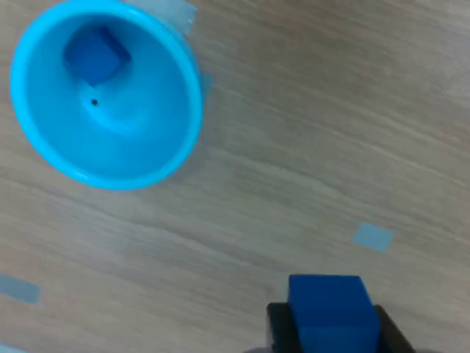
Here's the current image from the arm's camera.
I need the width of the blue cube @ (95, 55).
about 3.2 cm
